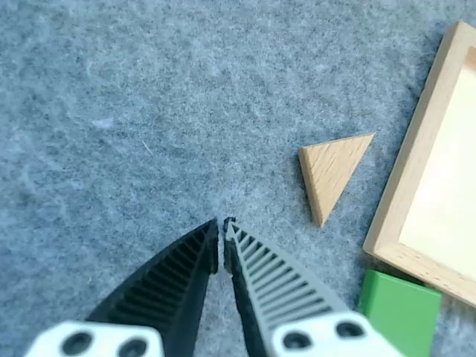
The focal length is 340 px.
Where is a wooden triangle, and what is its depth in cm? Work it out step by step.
Location: (329, 163)
Edges: (299, 152), (348, 180)
Size in the image = sqrt((348 - 299)^2 + (180 - 152)^2) = 56 px
Real size ≈ 2.4 cm
Distance = focal length * real size / size in the image = 340 * 2.4 / 56 = 14.6 cm
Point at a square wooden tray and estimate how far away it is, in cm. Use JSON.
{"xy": [422, 232], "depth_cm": 15.2}
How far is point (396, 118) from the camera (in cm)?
15.8
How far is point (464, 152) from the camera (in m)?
0.16
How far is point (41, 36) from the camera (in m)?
0.13
